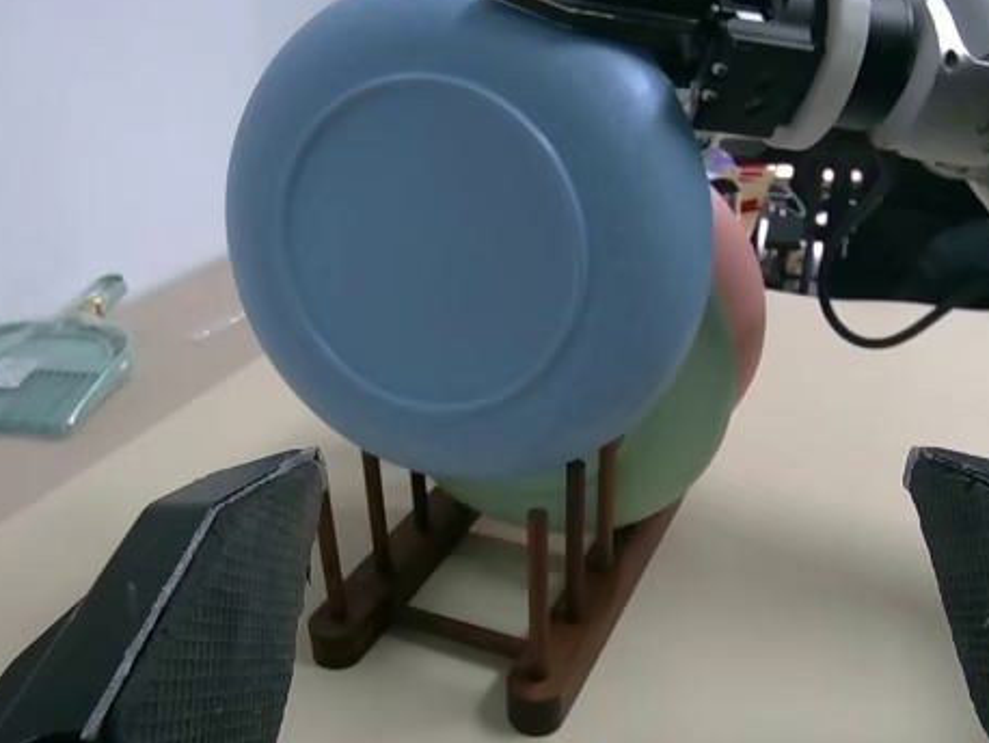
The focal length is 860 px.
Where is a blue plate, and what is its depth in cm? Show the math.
Location: (467, 204)
Opposite edges: (245, 113), (686, 352)
Apparent span = √((686 − 245)² + (352 − 113)²) = 502 px
Real span ≈ 16.6 cm
Depth = focal length × real span / apparent span = 860 × 16.6 / 502 = 28.4 cm
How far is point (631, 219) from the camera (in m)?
0.252
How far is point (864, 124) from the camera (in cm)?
28.3
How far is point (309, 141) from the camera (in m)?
0.271
